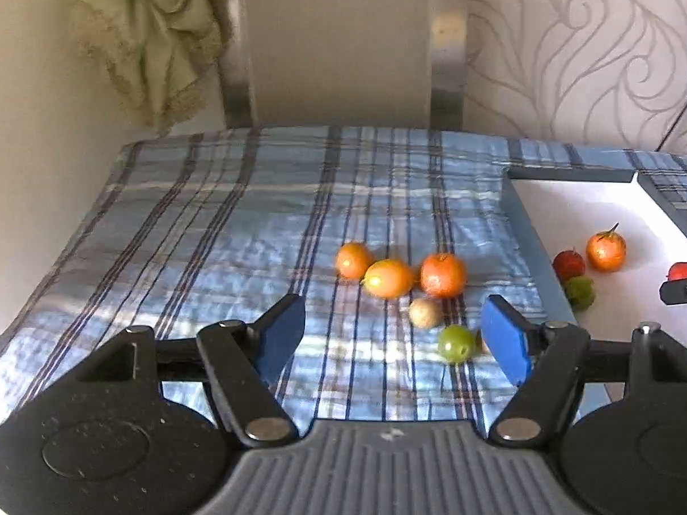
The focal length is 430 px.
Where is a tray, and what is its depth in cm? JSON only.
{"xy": [554, 208], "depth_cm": 42.8}
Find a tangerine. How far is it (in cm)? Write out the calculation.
Position in the image: (444, 274)
Endpoints: (420, 275), (466, 275)
Size in the image = 466 - 420 = 46 px
Actual size ≈ 3.6 cm
Depth = focal length · actual size / size in the image = 430 · 3.6 / 46 = 33.7 cm
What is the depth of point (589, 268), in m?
0.350
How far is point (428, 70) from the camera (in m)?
0.607
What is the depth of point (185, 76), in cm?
54.5
